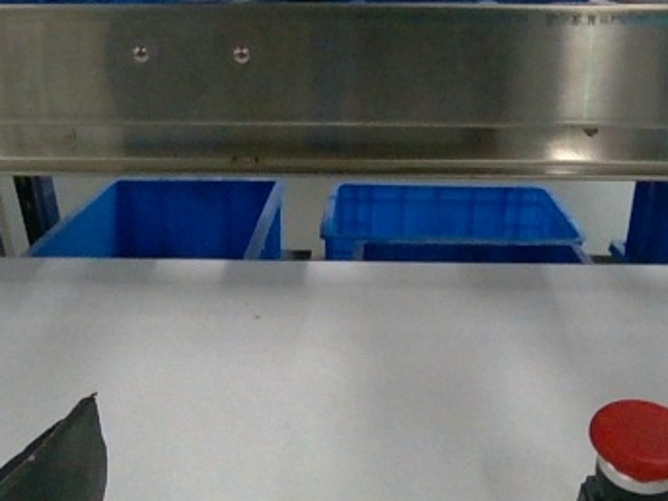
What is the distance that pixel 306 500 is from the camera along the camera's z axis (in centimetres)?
34.8

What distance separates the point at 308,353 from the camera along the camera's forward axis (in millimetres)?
445

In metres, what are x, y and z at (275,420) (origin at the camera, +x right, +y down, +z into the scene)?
(-0.030, 0.086, 0.397)

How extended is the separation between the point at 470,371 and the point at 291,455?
0.115m

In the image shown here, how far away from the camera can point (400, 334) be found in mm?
460

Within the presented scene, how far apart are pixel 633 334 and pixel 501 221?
1093mm

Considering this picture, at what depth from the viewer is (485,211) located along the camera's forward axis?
1.531m

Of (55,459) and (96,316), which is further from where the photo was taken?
(96,316)

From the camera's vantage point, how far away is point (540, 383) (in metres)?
0.420

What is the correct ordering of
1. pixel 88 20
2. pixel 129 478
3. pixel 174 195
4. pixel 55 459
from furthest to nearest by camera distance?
pixel 174 195
pixel 88 20
pixel 129 478
pixel 55 459

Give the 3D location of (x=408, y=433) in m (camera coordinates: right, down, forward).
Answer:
(0.037, 0.091, 0.387)

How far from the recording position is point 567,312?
477 millimetres

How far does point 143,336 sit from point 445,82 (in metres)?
0.227

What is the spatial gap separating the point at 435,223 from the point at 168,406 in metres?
1.178

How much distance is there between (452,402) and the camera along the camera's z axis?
1.332ft

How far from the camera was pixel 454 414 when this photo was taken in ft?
1.307

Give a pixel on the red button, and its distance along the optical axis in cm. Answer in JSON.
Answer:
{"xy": [633, 494], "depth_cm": 27.2}

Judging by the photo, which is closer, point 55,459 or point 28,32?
point 55,459
